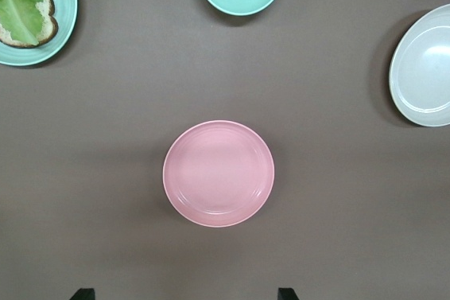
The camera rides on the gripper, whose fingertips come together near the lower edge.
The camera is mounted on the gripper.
Tell me the sideways offset of the salmon pink plate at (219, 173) relative to the end effector. Use a full sentence. -> The left/right displacement of the salmon pink plate relative to the tool tip is 1.3 inches right.
Depth estimate for the salmon pink plate, please. Use a full sentence. -> The salmon pink plate is at a depth of 22.3 inches.
by how far is the salmon pink plate above or below the gripper axis in the wrist cam image
Use a full sentence. -> To bring the jaws onto the salmon pink plate vertically in the wrist view, the gripper should travel 1.4 inches up.
